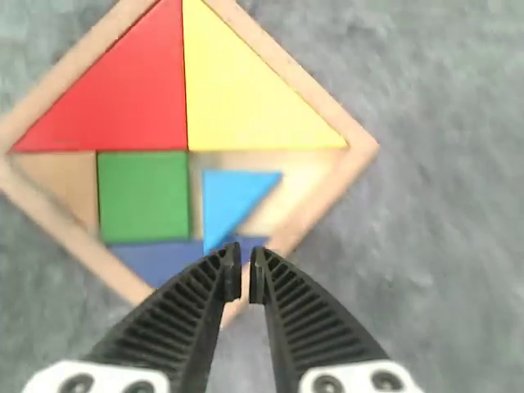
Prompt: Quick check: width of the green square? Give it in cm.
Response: 3.6 cm

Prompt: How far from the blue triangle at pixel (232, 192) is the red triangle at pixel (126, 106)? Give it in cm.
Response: 5.6 cm

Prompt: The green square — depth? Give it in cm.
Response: 15.3 cm

